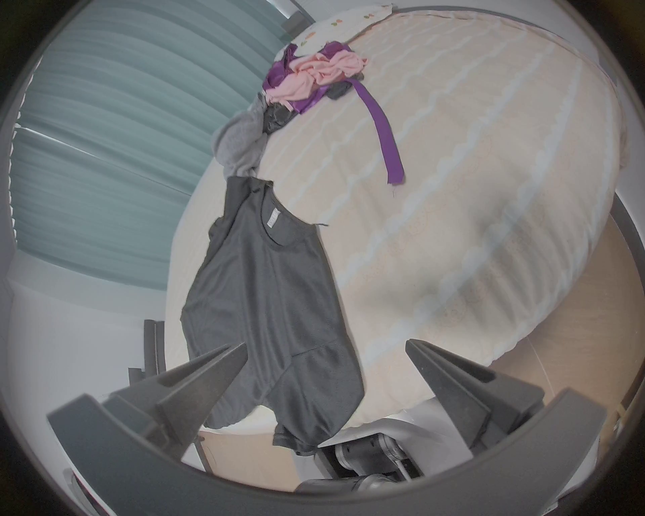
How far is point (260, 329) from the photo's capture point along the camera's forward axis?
0.241m

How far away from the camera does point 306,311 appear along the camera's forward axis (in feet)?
0.637

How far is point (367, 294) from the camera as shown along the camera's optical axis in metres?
0.162

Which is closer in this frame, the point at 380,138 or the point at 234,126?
the point at 380,138

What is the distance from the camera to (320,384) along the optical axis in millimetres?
158

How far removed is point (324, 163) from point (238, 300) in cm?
27.5

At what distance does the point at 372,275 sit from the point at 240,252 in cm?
24.8

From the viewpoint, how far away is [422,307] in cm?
13.0

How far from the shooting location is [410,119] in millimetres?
170

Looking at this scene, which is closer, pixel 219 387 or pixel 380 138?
pixel 219 387

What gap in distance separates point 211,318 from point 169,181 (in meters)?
1.599

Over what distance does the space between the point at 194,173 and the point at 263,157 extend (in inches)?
54.94

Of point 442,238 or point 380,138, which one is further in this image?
point 380,138

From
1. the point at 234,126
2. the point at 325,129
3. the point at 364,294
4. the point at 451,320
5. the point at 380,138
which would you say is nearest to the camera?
the point at 451,320

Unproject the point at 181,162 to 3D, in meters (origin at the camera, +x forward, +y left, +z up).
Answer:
(1.110, 1.200, 0.822)

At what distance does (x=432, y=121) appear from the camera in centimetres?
15.1

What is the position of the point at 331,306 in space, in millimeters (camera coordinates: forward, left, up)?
(176, -9, -50)

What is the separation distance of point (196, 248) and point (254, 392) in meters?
0.565

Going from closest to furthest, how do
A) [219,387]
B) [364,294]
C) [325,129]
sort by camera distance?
1. [219,387]
2. [364,294]
3. [325,129]

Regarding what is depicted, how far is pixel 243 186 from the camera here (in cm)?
33.9

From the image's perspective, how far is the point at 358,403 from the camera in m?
0.140

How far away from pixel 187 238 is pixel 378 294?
0.974 metres

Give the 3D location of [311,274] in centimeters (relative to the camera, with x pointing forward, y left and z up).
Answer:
(20.4, 1.3, -1.9)
